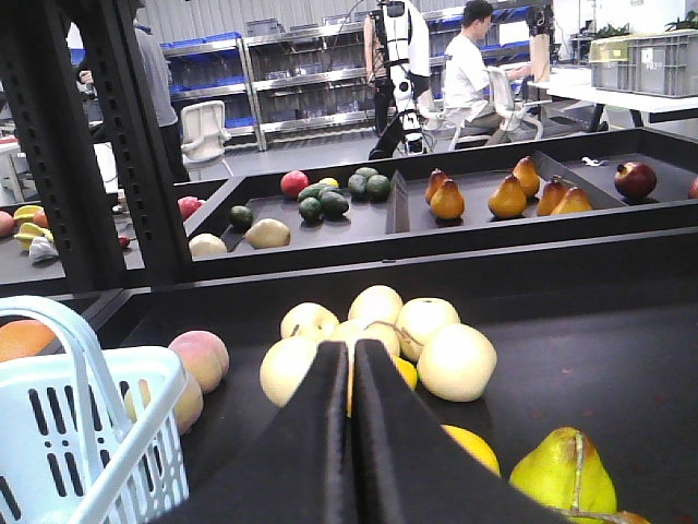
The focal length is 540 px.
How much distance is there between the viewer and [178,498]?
1.414 ft

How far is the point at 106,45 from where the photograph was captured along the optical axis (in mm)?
743

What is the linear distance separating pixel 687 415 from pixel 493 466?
225 mm

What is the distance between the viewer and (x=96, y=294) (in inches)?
33.80

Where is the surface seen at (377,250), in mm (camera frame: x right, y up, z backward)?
(51, -8, -903)

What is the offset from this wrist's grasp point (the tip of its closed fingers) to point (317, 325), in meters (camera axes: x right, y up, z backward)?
(-0.037, -0.071, -0.557)

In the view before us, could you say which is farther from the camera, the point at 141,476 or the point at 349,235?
the point at 349,235

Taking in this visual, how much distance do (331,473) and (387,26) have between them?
2.29 metres

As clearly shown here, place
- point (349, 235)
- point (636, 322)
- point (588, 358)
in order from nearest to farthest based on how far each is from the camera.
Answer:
point (588, 358), point (636, 322), point (349, 235)

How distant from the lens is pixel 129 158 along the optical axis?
794mm

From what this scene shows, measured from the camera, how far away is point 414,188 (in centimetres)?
147.5

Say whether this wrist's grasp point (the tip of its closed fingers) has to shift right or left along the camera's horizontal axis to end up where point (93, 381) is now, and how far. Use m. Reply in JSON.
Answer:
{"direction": "left", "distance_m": 0.154}

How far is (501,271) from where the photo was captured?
0.79 meters

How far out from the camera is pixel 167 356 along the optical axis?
0.44 metres

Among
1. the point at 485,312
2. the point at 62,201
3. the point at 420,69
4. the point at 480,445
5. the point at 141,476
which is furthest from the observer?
the point at 420,69

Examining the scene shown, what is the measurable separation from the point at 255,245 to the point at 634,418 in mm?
741

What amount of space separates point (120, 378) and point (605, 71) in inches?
99.66

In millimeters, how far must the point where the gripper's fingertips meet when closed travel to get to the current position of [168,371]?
349

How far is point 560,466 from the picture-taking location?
1.266ft

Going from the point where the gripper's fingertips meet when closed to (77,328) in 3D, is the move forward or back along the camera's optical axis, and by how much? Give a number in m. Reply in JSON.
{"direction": "forward", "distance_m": 0.205}

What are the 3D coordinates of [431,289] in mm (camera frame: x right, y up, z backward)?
(126, -66, -806)

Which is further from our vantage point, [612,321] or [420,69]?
[420,69]

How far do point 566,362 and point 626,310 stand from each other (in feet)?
0.51

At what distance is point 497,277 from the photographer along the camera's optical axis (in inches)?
31.33

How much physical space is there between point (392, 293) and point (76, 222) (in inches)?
19.89

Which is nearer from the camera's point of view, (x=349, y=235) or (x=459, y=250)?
(x=459, y=250)

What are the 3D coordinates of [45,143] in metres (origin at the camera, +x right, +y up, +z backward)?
(-0.442, 0.150, -0.796)
